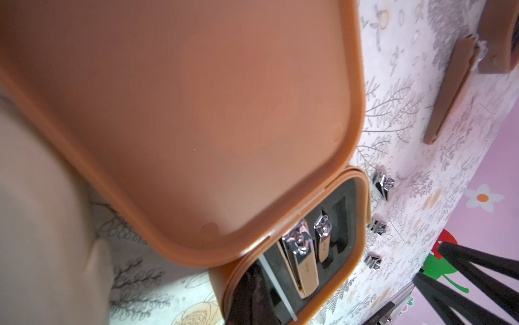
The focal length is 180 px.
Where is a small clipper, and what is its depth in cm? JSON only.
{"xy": [296, 243], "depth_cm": 9.6}
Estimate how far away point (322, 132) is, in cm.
9.1
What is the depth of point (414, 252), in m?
0.362
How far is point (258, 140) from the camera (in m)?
0.070
